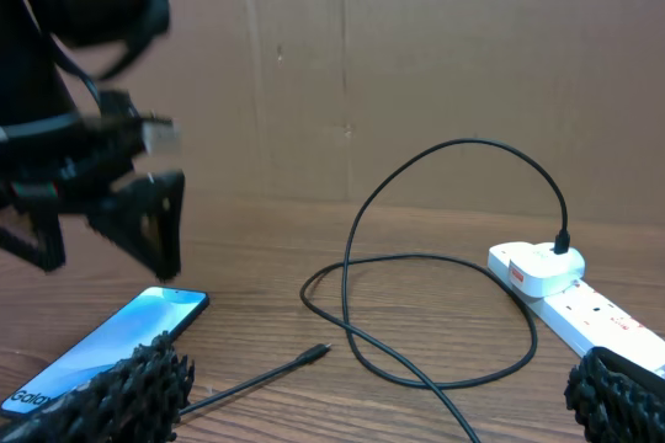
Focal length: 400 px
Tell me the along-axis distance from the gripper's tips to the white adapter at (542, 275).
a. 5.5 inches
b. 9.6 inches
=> b.
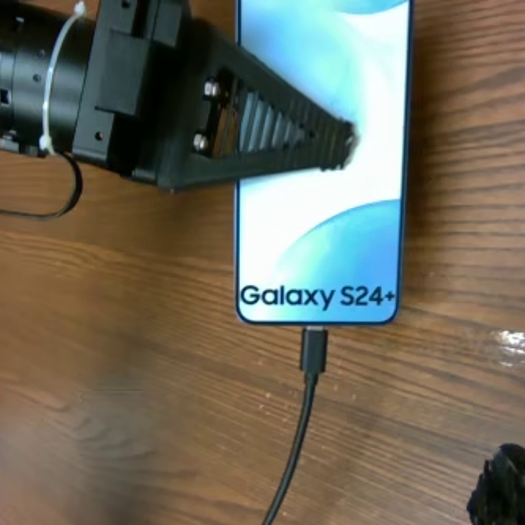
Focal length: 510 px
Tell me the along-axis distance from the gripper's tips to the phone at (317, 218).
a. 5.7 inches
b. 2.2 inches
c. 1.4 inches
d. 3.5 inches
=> a.
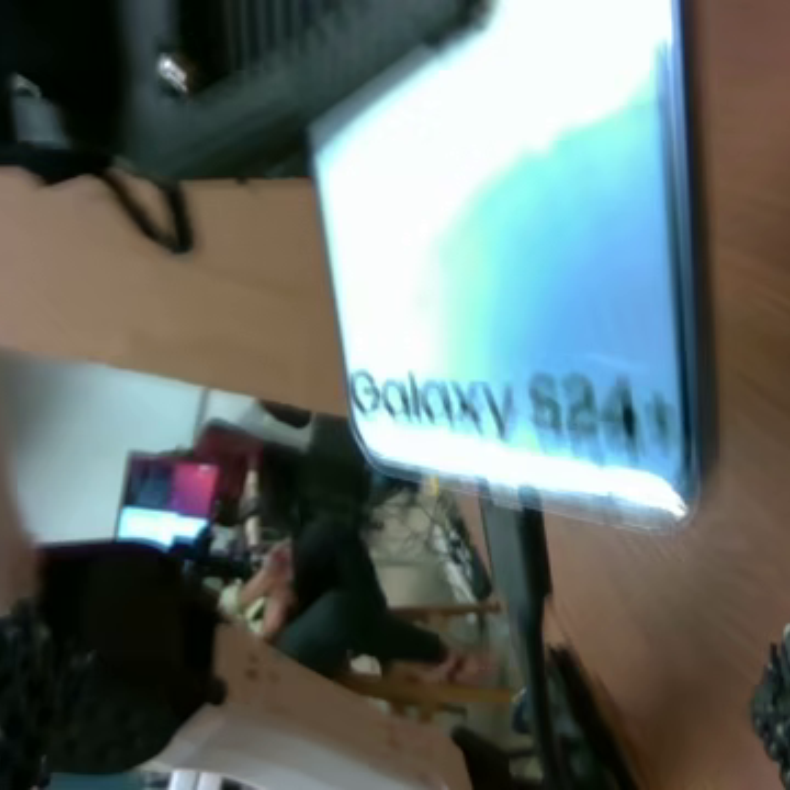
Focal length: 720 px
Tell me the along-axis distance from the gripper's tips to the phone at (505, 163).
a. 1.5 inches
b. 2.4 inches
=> a.
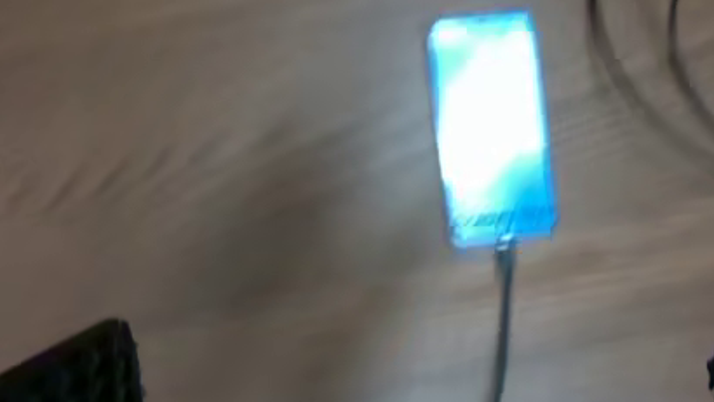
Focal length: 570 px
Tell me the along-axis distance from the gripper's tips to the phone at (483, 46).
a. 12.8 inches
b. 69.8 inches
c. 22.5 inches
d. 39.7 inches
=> a.
